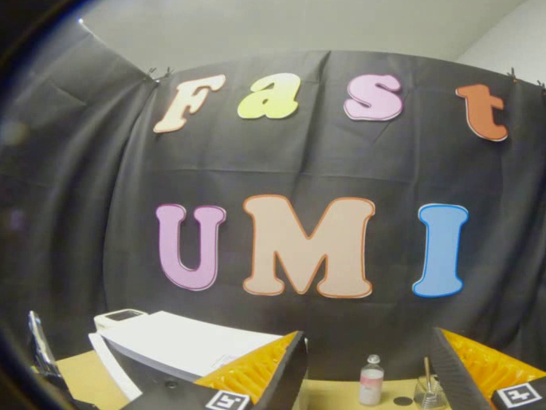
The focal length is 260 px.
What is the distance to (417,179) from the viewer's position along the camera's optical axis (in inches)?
24.88

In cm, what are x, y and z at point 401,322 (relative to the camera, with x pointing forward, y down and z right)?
(57.7, 38.2, 33.9)

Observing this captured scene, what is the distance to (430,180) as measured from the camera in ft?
2.03

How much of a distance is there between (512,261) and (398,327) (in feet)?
1.41

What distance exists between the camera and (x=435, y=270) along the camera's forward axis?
0.57 metres

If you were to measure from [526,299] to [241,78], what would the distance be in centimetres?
136.1

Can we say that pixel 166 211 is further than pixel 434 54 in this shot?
No

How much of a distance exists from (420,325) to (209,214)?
0.74 metres

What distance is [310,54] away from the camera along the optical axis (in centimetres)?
84.6

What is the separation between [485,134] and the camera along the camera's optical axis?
572 mm

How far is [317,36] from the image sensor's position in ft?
5.26

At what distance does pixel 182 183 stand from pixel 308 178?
0.43m

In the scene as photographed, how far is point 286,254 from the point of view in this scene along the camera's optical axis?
0.70 metres

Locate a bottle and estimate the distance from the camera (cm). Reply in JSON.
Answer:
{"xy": [372, 380], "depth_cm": 44.6}

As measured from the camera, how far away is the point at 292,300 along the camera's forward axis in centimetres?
67.5

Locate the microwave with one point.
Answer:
(186, 344)

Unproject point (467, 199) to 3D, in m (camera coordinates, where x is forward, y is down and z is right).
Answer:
(0.574, -0.031, 0.551)

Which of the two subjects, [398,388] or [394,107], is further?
[394,107]

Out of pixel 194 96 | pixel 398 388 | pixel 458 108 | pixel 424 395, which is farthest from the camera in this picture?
pixel 194 96
